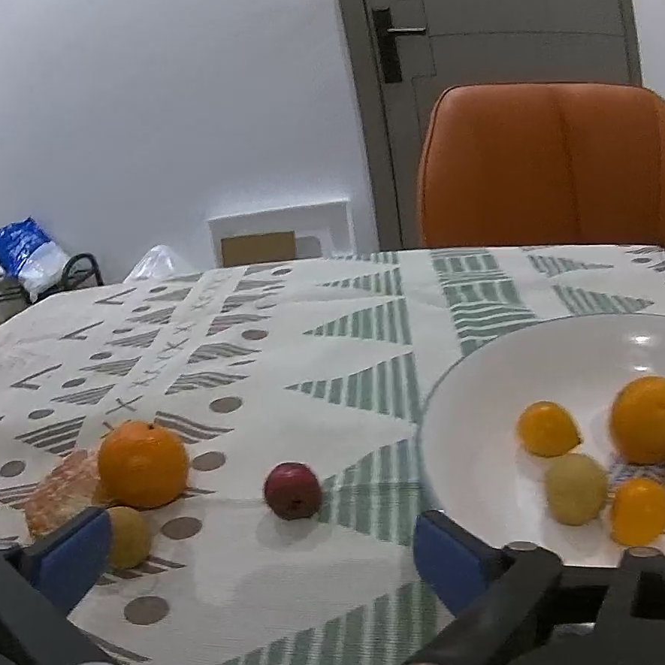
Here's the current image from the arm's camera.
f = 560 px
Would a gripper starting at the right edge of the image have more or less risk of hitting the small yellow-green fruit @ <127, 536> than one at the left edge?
less
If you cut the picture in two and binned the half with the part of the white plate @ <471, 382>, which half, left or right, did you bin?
right
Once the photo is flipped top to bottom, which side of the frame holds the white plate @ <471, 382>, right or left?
right
